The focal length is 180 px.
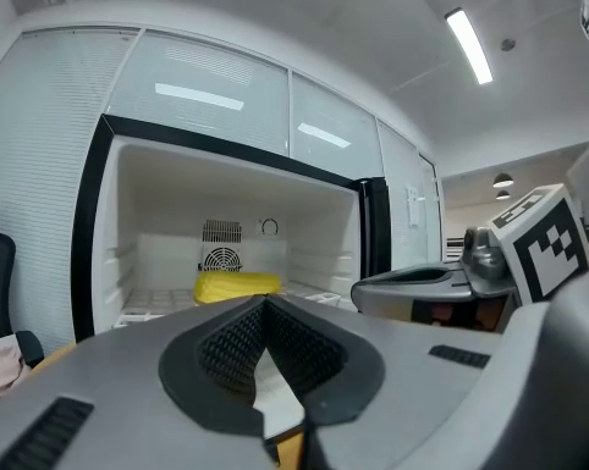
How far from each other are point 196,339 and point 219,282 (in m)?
0.18

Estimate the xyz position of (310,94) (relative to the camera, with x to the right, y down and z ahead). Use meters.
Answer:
(0.155, -1.026, 1.133)

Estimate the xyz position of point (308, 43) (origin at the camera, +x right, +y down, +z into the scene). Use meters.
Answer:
(0.203, -1.722, 1.158)

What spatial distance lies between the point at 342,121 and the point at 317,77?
0.43 metres

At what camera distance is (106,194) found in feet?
0.35

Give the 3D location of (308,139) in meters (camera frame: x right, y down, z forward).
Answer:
(0.104, -0.611, 1.095)

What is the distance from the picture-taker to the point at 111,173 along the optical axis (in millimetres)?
109

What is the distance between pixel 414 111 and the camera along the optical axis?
240.5 cm

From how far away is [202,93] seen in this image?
0.71 metres

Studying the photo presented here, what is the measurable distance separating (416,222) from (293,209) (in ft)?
6.98

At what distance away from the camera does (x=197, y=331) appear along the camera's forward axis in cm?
6.8

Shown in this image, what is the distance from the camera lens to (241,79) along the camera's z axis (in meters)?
0.83

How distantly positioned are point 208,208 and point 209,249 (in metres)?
0.09

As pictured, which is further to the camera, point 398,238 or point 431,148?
point 431,148

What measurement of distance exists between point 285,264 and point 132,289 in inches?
13.29

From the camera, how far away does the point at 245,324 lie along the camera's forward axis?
0.294 ft

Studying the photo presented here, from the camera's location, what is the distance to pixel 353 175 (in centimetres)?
133.8

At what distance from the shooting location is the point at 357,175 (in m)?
1.36

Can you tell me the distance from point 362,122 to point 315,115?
0.60 m

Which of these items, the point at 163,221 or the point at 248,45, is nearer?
the point at 163,221

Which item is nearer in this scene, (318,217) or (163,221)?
(163,221)

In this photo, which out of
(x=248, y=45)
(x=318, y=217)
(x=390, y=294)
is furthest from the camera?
(x=248, y=45)

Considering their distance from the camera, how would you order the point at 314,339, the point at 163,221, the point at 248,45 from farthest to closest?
the point at 248,45, the point at 163,221, the point at 314,339
